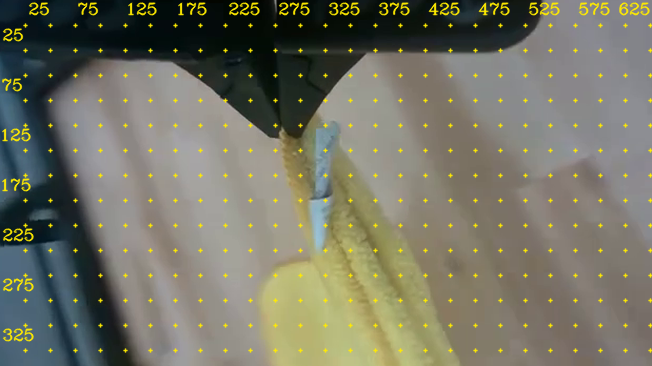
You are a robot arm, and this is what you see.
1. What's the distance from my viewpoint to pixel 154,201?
approx. 31.4 cm
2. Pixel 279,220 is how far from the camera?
approx. 27.3 cm
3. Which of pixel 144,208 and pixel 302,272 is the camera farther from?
pixel 144,208
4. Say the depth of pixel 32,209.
approx. 32.0 cm
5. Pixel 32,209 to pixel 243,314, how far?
approx. 23.2 cm
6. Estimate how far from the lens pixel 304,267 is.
approx. 26.4 cm
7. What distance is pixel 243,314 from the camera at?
approx. 28.1 cm
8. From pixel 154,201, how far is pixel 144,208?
approx. 1.3 cm
